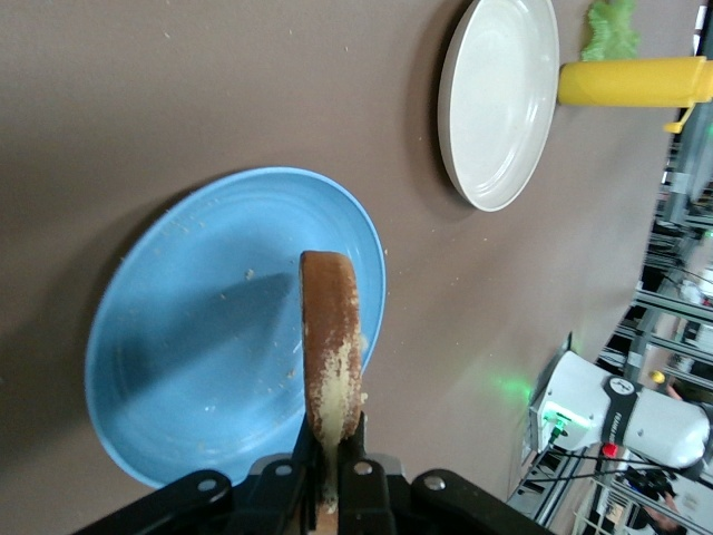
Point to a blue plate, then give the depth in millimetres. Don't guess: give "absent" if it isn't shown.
x=188, y=333, 239 mm
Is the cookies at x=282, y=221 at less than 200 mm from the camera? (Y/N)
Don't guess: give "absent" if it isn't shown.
absent
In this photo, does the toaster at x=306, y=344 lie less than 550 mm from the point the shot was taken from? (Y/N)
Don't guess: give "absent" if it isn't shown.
absent
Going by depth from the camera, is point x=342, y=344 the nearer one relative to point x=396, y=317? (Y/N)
Y.
